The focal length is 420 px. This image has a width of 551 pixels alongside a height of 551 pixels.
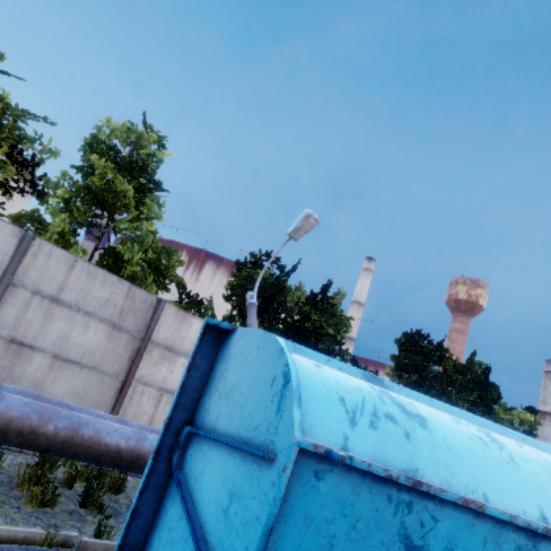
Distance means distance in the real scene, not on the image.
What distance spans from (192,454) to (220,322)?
54.6 inches

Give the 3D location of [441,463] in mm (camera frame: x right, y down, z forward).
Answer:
(1230, 1431, 3205)

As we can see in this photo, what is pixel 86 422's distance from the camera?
5184 mm

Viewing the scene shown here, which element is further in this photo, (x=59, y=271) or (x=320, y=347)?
(x=320, y=347)

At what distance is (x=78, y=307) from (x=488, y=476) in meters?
7.15

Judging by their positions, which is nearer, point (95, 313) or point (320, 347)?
point (95, 313)

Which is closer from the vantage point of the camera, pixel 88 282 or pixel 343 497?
pixel 343 497

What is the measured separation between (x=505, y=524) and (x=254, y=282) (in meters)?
11.8

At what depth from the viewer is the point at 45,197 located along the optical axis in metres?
12.7

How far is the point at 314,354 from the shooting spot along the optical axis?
4.07 metres

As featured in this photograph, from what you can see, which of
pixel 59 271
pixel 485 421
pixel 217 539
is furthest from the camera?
pixel 59 271

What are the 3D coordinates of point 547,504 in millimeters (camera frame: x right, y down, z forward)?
(2119, 1817, 3406)

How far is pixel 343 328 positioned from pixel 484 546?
1423 cm

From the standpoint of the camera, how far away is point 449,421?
3.81 m

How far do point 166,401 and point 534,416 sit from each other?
2778cm

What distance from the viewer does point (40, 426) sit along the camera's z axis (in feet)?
15.5

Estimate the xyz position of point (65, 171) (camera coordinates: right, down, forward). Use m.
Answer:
(-6.91, -3.34, 13.40)

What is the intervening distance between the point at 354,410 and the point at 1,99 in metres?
9.15

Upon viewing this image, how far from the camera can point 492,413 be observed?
20.4m

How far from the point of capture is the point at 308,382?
325 centimetres

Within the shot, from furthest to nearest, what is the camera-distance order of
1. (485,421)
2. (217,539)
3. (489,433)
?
(485,421)
(489,433)
(217,539)

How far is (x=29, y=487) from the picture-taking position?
548 centimetres

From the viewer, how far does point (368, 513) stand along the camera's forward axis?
2870 millimetres
